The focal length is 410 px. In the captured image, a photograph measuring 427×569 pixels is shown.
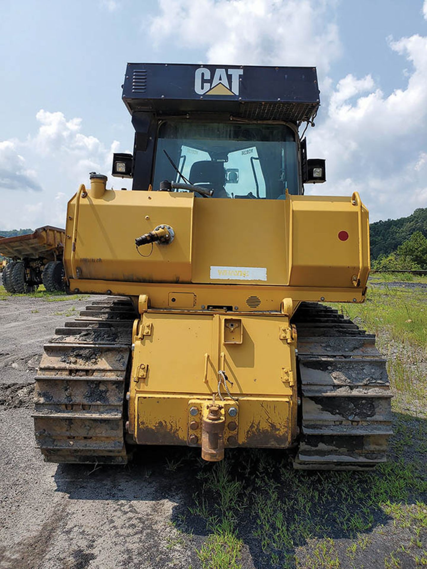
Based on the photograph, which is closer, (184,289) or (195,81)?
(184,289)

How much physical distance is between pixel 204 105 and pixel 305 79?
1048 mm

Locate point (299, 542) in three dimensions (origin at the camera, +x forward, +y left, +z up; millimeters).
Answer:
(2604, -545, -1643)

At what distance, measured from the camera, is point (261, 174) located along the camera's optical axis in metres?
4.32

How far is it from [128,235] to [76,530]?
2112 millimetres

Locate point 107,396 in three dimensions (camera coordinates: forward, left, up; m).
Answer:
(3.02, 0.78, -0.83)

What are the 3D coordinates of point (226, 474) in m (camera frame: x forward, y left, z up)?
(3.34, -0.10, -1.56)

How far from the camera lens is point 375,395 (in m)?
3.00

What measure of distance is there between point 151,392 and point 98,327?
3.25 feet

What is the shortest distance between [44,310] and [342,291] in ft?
36.9

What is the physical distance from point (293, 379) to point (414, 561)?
1257 millimetres

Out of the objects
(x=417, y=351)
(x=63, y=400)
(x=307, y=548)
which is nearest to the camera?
(x=307, y=548)

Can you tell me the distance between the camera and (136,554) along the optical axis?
2477mm

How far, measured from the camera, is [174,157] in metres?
4.38

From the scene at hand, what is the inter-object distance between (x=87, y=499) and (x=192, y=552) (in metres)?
0.97

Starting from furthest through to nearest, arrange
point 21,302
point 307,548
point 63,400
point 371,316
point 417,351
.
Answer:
1. point 21,302
2. point 371,316
3. point 417,351
4. point 63,400
5. point 307,548

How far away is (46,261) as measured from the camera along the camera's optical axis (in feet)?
61.3

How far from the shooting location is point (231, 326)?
3.07 meters

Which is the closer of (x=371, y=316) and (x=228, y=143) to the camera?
(x=228, y=143)

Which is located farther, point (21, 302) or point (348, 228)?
point (21, 302)

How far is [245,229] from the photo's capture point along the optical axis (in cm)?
352

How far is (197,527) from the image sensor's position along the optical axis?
273cm

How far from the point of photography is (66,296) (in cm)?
1659
